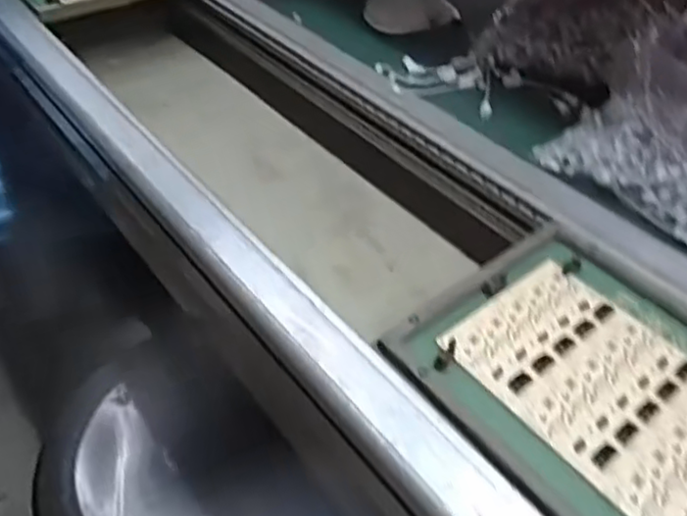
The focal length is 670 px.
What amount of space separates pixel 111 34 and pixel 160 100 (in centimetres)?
14.1

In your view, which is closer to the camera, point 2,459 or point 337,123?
point 337,123

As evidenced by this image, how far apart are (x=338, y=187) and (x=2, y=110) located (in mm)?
831

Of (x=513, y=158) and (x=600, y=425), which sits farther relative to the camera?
(x=513, y=158)

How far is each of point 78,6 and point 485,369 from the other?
0.712 m

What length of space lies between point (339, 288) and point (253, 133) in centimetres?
29.2

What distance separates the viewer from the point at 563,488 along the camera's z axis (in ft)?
1.324

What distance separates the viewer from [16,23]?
774 mm

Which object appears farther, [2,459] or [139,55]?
[2,459]

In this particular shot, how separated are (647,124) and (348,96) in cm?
30.8

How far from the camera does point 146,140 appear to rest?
0.619 m

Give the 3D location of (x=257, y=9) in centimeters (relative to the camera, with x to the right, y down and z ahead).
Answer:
(-11.2, -32.4, 82.9)

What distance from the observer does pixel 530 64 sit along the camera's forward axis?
0.708 m

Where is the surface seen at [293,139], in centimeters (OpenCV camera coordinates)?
(-6.2, -15.0, 82.0)

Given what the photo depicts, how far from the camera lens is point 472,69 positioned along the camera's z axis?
0.723 meters

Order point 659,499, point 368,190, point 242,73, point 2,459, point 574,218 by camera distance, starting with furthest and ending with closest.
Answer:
point 2,459, point 242,73, point 368,190, point 574,218, point 659,499

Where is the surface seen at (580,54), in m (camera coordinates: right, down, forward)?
(0.252, -0.217, 0.678)

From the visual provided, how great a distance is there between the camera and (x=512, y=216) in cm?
59.9

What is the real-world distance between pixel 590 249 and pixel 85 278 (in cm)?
109.6

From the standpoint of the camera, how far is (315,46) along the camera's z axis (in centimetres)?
75.6

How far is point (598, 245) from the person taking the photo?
550mm

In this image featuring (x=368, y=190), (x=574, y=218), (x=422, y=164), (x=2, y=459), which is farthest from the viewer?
(x=2, y=459)

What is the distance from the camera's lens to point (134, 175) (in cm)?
59.1
